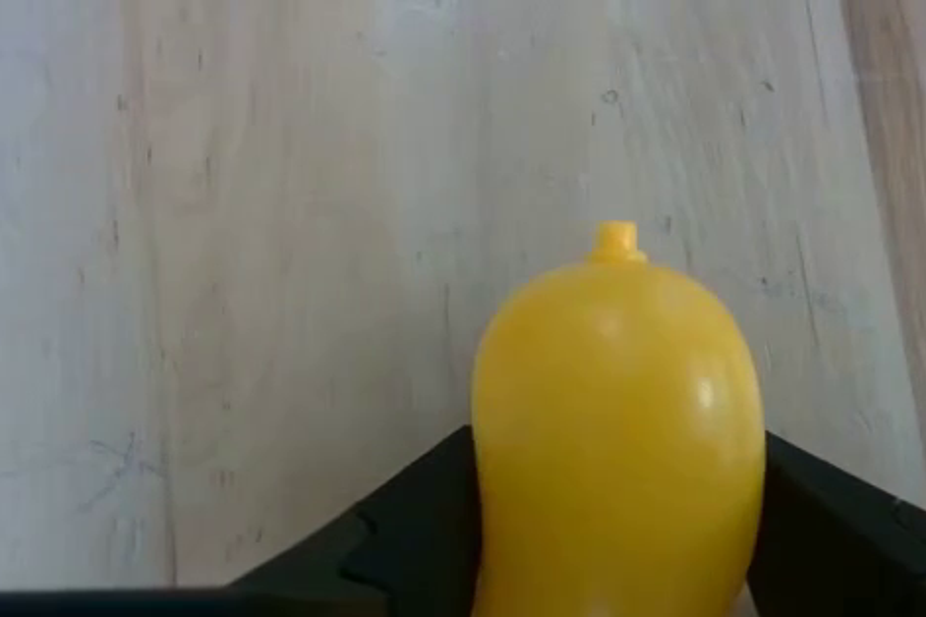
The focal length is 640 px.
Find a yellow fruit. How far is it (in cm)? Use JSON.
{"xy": [616, 452], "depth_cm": 8.1}
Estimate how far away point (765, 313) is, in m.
0.112
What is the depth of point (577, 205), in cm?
11.4
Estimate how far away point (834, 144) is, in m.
0.115
